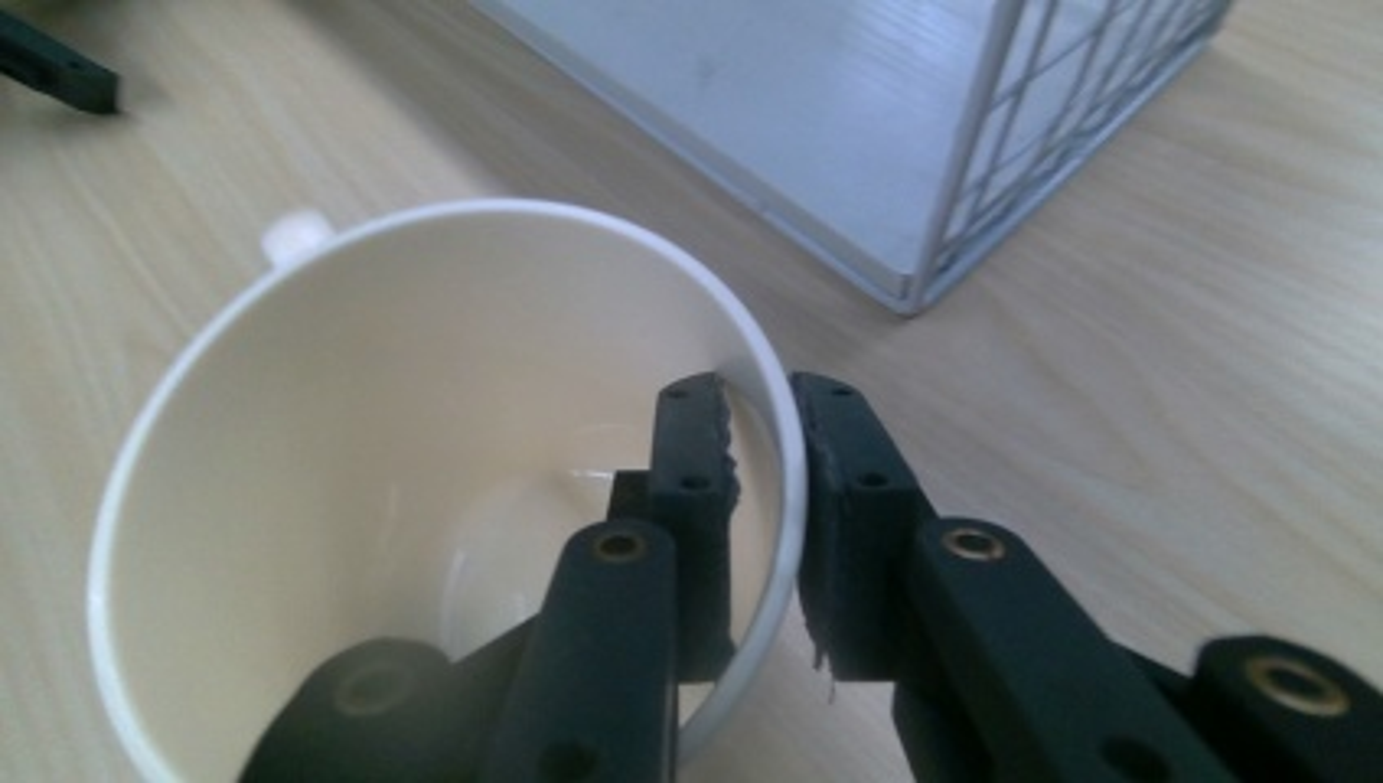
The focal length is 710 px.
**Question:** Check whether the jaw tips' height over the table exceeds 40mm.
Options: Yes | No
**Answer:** Yes

